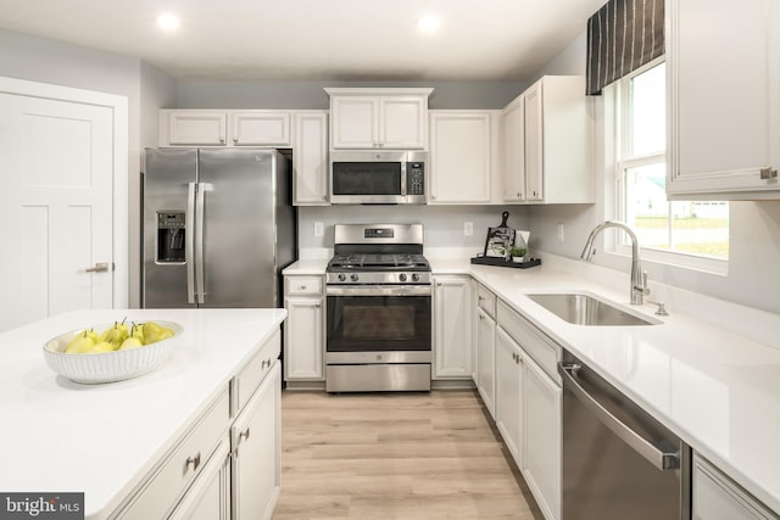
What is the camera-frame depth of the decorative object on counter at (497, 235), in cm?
373.4
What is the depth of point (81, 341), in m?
1.094
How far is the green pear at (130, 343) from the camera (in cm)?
112.7
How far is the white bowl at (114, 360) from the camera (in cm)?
107.3
